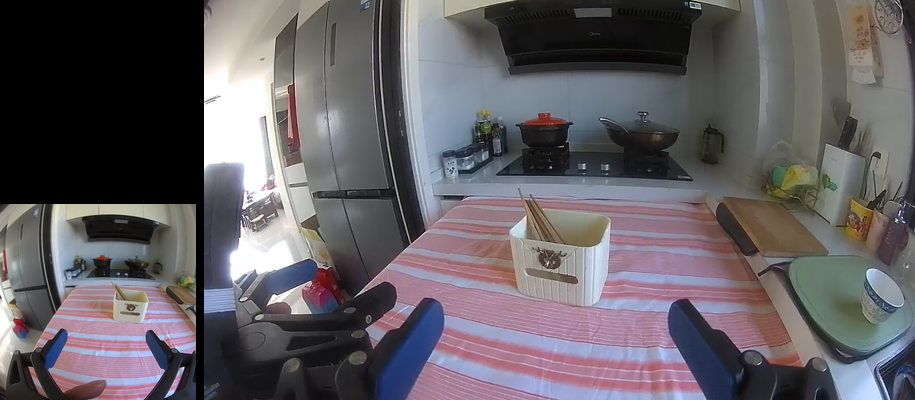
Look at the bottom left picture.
the black range hood at (118,229) depth value - 0.904 metres
the table at (101,349) distance from viewpoint - 0.331 metres
range the surface at (73,334) to the surface at (121,342) - 0.213 metres
the red lid at (102,257) compared to the surface at (73,334), nearer - The surface at (73,334)
depth of the cream ribbed utensil box at (130,307) - 0.396 metres
